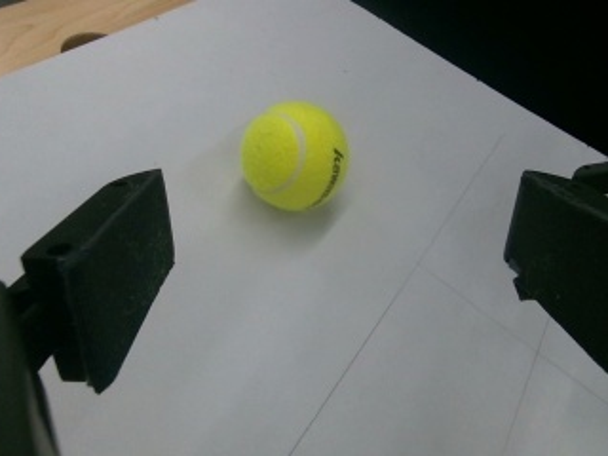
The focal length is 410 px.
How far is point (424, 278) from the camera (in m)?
0.272
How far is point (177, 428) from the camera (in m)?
0.189
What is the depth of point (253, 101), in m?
0.329
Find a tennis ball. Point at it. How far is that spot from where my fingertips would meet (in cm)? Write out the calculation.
Where the fingertips would meet: pixel (331, 210), depth ≈ 10.8 cm
Tennis ball: pixel (295, 151), depth ≈ 22.6 cm
Forward = object depth − fingertip depth = 22.6 − 10.8 = 11.8 cm
Right of the fingertips ≈ -1.4 cm
Down from the fingertips ≈ -3.8 cm
Distance = √(forward² + right² + down²) = √(11.8² + (-1.4)² + (-3.8)²) = 12.5 cm
